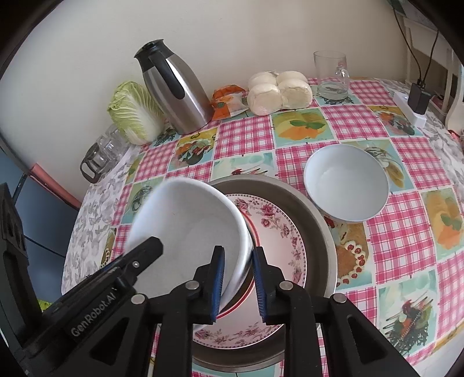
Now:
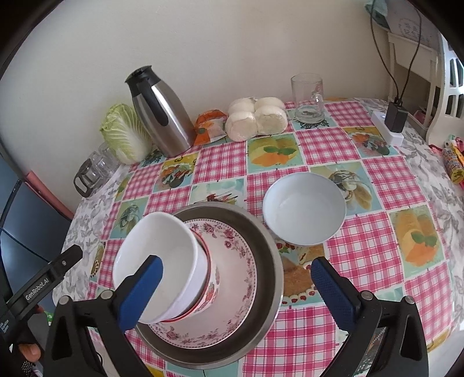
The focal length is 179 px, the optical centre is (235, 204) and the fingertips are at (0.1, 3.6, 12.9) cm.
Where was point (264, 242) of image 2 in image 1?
[310, 218]
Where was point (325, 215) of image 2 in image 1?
[368, 190]
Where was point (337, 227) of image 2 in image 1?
[383, 202]
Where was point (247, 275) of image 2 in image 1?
[292, 257]
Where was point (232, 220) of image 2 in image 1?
[270, 195]
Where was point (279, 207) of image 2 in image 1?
[319, 180]
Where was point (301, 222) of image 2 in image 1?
[343, 197]
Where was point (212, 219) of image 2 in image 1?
[246, 194]
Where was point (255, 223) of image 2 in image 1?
[298, 196]
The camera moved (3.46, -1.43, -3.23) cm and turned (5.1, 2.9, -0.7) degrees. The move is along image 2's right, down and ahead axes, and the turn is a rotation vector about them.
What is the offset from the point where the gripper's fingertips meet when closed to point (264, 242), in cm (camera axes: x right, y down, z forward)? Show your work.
Match in image 1: (310, 218)
Lens distortion: too large to triangulate
Estimated depth ≈ 20.4 cm
Right of the camera ≈ 3.4 cm
Down from the camera ≈ 4.5 cm
From the fingertips = (right, down, depth) − fingertips = (3.4, 4.5, 20.4) − (0.1, 3.6, 12.9) = (3.3, 0.9, 7.5) cm
Would the fingertips close on that exact spot? no
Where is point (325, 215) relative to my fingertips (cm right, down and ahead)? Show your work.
Match in image 1: (368, 190)
Lens distortion: too large to triangulate
Estimated depth ≈ 22.8 cm
Right of the camera ≈ 12.7 cm
Down from the camera ≈ 1.6 cm
From the fingertips = (right, down, depth) − fingertips = (12.7, 1.6, 22.8) − (0.1, 3.6, 12.9) = (12.6, -2.0, 9.9) cm
Would the fingertips close on that exact spot? no
